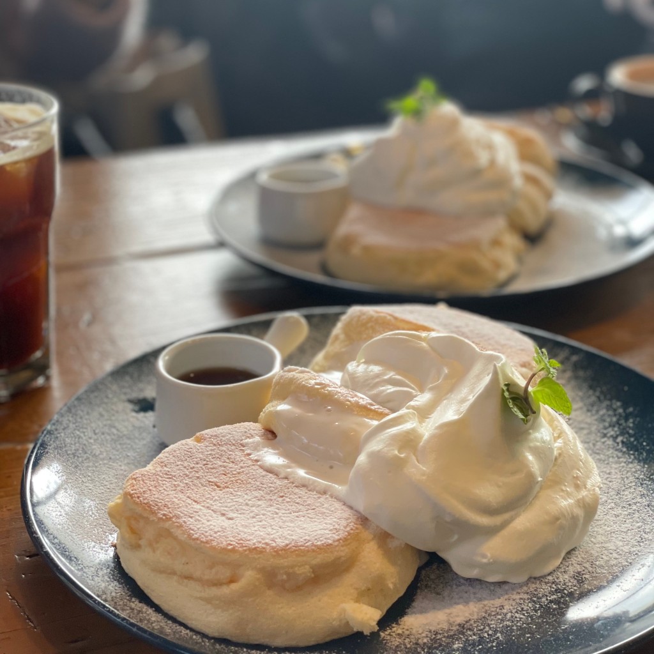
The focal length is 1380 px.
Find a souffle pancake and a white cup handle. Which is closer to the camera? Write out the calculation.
Souffle pancake: at (252, 547), depth ≈ 49.2 cm
White cup handle: at (287, 332), depth ≈ 67.3 cm
Compare the depths: 49.2 < 67.3
Answer: souffle pancake
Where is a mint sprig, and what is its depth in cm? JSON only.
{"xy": [539, 389], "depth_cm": 52.8}
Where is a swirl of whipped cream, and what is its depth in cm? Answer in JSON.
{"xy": [450, 460], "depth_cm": 51.1}
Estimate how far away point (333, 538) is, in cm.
49.6
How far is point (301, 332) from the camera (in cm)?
67.5
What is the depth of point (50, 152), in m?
0.67
